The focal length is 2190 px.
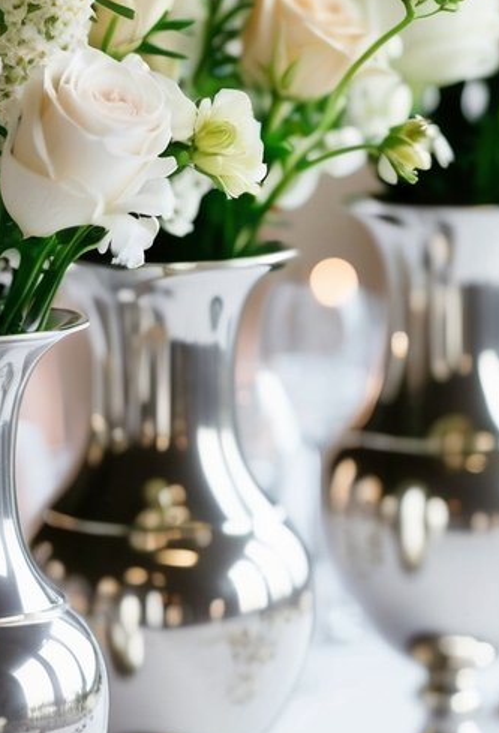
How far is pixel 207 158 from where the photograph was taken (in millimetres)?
1088

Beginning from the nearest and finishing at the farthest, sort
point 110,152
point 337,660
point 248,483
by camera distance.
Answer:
point 110,152, point 248,483, point 337,660

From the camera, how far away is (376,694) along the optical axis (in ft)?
5.62

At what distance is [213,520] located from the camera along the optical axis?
1.30 metres

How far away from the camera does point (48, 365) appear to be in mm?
4036

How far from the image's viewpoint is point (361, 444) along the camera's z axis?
5.07 ft

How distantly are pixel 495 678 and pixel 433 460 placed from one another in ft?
1.05

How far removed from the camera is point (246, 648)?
128cm

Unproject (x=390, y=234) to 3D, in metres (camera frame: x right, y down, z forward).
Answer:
(0.10, -0.09, 1.56)

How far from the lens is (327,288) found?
7.24 feet

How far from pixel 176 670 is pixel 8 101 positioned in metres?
0.40

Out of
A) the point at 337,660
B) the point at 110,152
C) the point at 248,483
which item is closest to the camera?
the point at 110,152

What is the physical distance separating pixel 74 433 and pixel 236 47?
3.64m

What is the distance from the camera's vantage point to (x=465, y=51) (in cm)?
141

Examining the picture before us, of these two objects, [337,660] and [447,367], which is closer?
[447,367]

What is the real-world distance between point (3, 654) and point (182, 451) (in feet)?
0.94

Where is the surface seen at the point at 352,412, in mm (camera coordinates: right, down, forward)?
(96, 43, 2032)

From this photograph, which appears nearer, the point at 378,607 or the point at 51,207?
the point at 51,207

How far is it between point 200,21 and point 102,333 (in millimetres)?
211

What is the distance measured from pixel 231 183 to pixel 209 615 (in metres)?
0.30

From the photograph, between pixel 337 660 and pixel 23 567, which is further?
pixel 337 660

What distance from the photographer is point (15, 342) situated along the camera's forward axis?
1043 millimetres

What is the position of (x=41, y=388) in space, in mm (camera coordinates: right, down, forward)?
(-378, 41, 3972)
